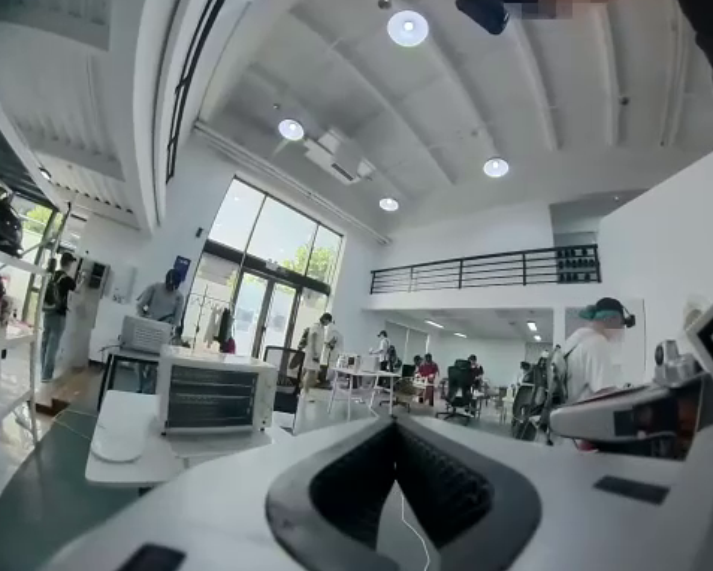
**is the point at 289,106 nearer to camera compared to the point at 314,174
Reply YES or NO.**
YES

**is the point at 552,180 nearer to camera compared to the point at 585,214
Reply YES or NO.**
NO

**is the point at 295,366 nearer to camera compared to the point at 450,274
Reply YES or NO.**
YES

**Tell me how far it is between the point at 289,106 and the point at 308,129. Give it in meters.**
Approximately 0.69 metres.

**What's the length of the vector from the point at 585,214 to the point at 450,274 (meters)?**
approx 3.72 metres

